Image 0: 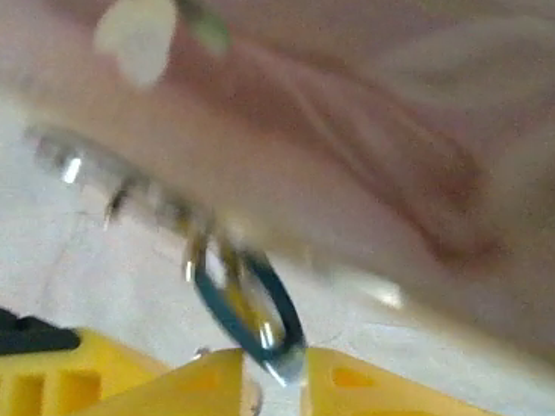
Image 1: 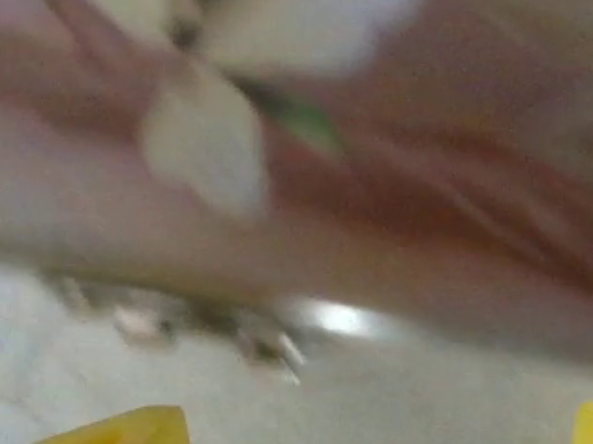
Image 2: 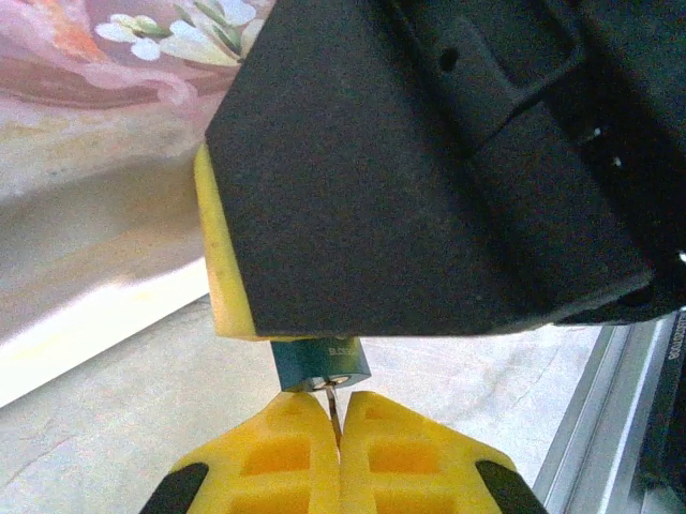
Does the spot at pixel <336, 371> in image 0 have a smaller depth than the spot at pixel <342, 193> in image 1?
yes
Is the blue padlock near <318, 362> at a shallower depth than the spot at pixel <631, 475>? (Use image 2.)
yes
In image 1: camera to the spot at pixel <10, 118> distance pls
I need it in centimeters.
13.3 centimetres
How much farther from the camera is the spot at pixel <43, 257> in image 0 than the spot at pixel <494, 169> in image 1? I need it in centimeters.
29.1 centimetres
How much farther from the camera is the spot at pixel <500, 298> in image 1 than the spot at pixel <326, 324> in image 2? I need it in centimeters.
6.5 centimetres
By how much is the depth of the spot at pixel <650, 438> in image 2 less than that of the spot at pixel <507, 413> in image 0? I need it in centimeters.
5.7 centimetres
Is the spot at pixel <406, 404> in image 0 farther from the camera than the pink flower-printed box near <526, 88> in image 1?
no
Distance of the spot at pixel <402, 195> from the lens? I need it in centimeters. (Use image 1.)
12.3 centimetres
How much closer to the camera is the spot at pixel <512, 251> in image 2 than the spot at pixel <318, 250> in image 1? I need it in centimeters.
8.0 centimetres
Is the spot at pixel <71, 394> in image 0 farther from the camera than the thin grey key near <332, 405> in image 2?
yes
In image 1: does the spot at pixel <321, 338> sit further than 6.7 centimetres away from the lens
yes
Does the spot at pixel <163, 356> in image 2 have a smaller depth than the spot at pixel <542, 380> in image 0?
yes
